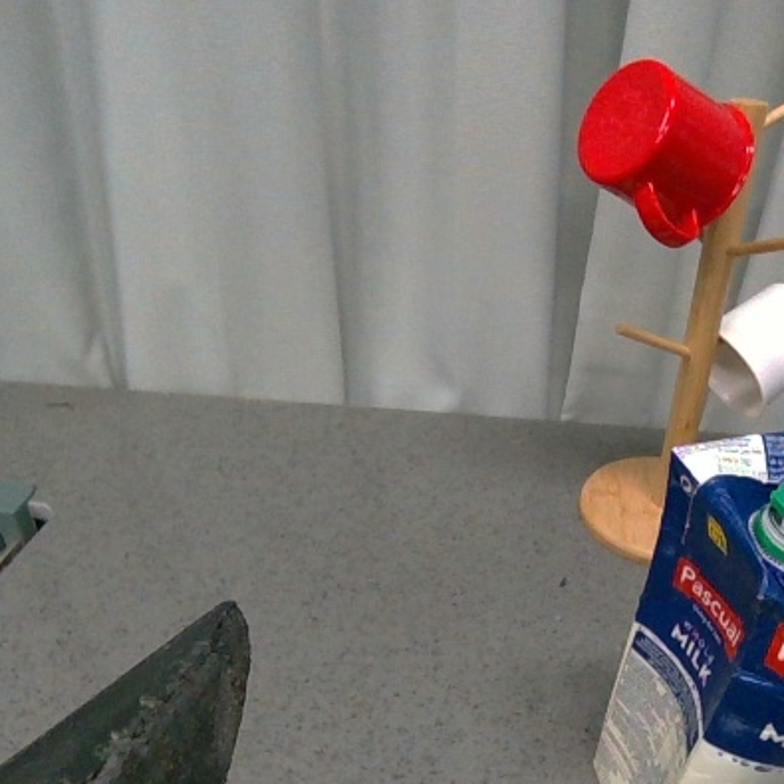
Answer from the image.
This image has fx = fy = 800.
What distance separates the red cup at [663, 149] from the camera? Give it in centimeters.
~39.5 cm
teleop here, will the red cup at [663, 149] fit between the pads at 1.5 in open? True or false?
false
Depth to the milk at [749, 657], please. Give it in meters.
~0.273 m
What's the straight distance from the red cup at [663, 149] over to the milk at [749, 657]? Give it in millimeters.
~259 mm
